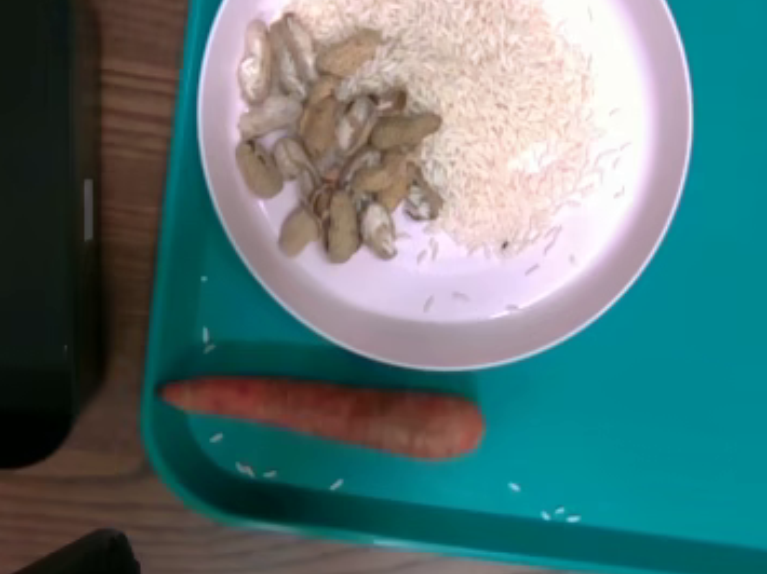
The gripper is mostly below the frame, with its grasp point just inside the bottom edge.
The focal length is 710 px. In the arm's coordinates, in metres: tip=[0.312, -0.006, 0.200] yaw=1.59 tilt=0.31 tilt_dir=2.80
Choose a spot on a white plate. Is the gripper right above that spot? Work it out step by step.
White plate: at (463, 311)
Where the gripper would land: (407, 323)
Offset right in the image ≈ 0.024 m
Offset up in the image ≈ 0.005 m
Image right, in the arm's axes = (cos(yaw), sin(yaw)) = (cos(1.59), sin(1.59)) = (-0.019, 1.000)
Image up, in the arm's axes = (-sin(yaw), cos(yaw)) = (-1.000, -0.019)
Move = offset right · image right + offset up · image up = 0.024 · (-0.019, 1.000) + 0.005 · (-1.000, -0.019) = (-0.005, 0.024) m
Target = tip + move = (0.312, -0.006) + (-0.005, 0.024) = (0.307, 0.018) m
Distance to move = √((-0.005)² + 0.024²) = 0.025 m
Lined up (within 0.02 m)? 0.025 ≥ 0.02, so no
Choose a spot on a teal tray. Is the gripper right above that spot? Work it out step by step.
Teal tray: at (679, 428)
Where the gripper would land: (407, 323)
Offset right in the image ≈ 0.123 m
Offset up in the image ≈ -0.050 m
Image right, in the arm's axes = (cos(yaw), sin(yaw)) = (cos(1.59), sin(1.59)) = (-0.019, 1.000)
Image up, in the arm's axes = (-sin(yaw), cos(yaw)) = (-1.000, -0.019)
Move = offset right · image right + offset up · image up = 0.123 · (-0.019, 1.000) + (-0.050) · (-1.000, -0.019) = (0.048, 0.124) m
Target = tip + move = (0.312, -0.006) + (0.048, 0.124) = (0.360, 0.118) m
Distance to move = √(0.048² + 0.124²) = 0.133 m
Lined up (within 0.02 m)? 0.133 ≥ 0.02, so no
